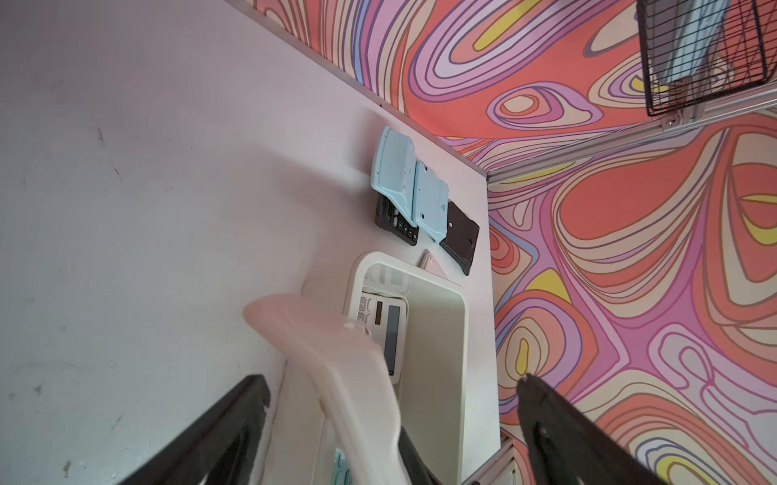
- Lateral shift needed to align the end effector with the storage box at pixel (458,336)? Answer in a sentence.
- The sideways correction needed to align the end effector with the storage box at pixel (458,336) is 97 mm to the right.
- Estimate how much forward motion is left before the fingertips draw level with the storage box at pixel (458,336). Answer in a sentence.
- Projected onto the approach axis, the distance from the fingertips to the storage box at pixel (458,336) comes to 225 mm.
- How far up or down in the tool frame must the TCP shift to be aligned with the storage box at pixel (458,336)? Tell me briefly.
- Move the gripper 204 mm down.
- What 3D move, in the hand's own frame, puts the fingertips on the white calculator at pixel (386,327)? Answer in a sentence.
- It's 6 mm to the left, 249 mm down and 288 mm forward in the gripper's frame.
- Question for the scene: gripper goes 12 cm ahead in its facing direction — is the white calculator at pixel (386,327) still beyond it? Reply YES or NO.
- YES.
